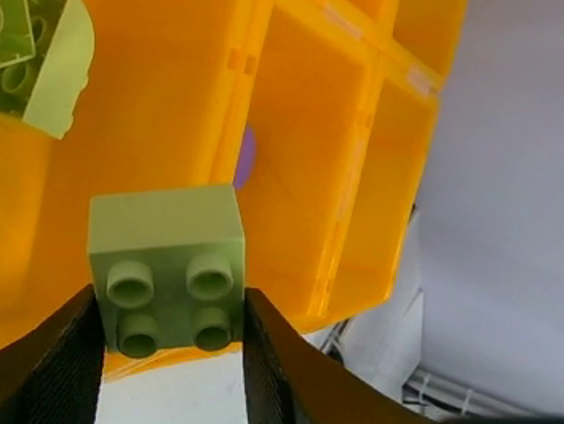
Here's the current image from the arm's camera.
proximity winner point (497, 15) vs point (182, 394):
point (182, 394)
point (261, 362) depth estimate (millimetres):
108
point (494, 132) z-depth (millimetres):
571
